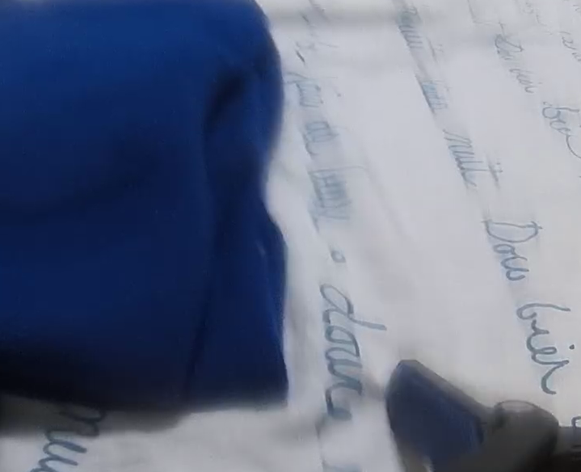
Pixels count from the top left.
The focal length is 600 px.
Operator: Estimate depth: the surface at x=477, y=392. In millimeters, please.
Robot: About 163 mm
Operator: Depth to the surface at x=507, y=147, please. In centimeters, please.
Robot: About 27.8 cm
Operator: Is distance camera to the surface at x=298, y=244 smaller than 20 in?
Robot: Yes
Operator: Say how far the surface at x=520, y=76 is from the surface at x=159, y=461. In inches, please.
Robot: About 12.7 in
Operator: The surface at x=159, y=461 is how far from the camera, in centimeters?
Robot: About 13.5 cm
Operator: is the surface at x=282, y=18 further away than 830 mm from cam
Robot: No
